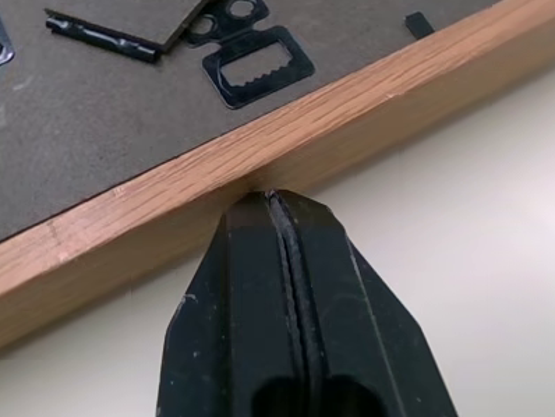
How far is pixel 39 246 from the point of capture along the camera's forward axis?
8.9cm

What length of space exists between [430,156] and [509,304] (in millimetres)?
35

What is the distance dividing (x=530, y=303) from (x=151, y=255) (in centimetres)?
7.7

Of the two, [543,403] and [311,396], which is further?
[543,403]

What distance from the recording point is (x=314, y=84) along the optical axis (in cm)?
10.7

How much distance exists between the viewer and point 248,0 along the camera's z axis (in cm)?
11.8

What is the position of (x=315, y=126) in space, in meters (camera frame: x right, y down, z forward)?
(0.007, -0.015, 0.101)

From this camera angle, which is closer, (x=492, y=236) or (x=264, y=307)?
(x=264, y=307)

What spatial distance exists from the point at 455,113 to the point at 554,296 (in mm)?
45

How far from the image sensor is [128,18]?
0.367 feet

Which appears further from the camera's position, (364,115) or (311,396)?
(364,115)

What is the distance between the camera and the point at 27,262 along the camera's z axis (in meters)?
0.09

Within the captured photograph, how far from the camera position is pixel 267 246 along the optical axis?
2.96 inches

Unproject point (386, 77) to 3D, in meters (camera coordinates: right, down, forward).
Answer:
(0.021, -0.025, 0.106)

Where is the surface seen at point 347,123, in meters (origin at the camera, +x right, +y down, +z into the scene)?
(0.013, -0.016, 0.102)

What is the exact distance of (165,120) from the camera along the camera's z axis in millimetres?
102

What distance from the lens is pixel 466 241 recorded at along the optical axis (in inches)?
4.85

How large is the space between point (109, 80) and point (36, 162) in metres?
0.02

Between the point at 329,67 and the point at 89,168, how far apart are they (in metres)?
0.05

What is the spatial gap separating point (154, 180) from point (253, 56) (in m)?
0.04

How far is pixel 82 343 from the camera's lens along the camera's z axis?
112 millimetres
